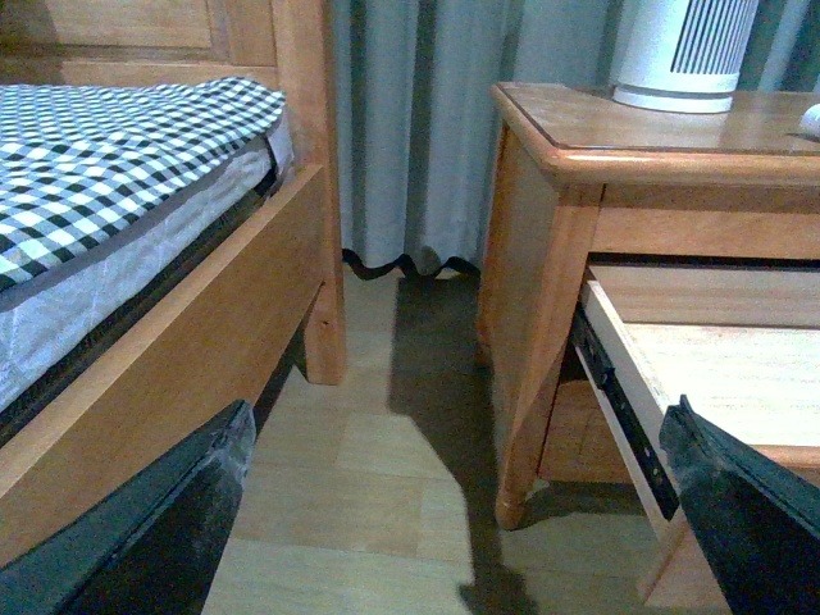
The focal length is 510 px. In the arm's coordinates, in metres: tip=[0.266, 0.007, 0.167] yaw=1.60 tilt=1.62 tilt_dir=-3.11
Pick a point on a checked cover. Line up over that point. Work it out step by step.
Checked cover: at (117, 154)
Going straight down, the gripper lands: below the picture
Offset right in the picture: about -0.211 m
Offset up in the picture: about 0.284 m
Picture right, in the arm's axes = (cos(yaw), sin(yaw)) = (cos(1.60), sin(1.60)) = (-0.029, 1.000)
Picture up, in the arm's axes = (-sin(yaw), cos(yaw)) = (-1.000, -0.029)
Move = offset right * picture right + offset up * picture up = -0.211 * (-0.029, 1.000) + 0.284 * (-1.000, -0.029) = (-0.278, -0.219) m
Goal = tip + move = (0.266, 0.007) + (-0.278, -0.219) = (-0.012, -0.212) m
Length of the move = sqrt((-0.278)^2 + (-0.219)^2) = 0.354 m
Lined up before moving (within 0.02 m)? 0.354 >= 0.02, so no
